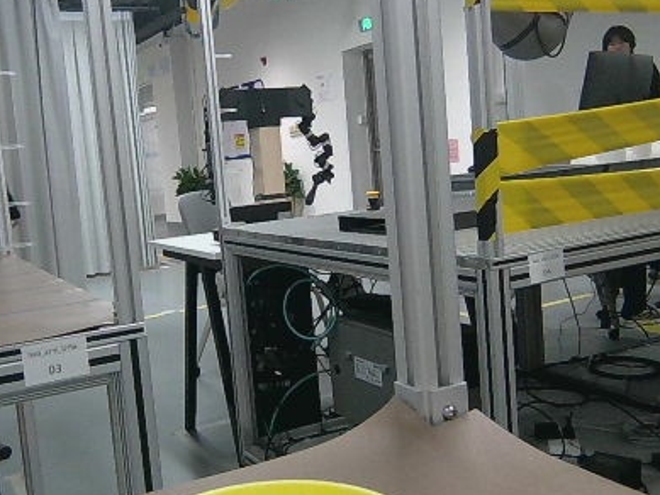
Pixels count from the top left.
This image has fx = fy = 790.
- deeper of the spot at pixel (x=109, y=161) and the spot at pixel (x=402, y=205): the spot at pixel (x=109, y=161)
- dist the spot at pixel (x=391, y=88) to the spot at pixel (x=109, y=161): 0.598 metres
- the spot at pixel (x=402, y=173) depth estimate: 0.514 metres
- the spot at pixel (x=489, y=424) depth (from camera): 0.503 metres
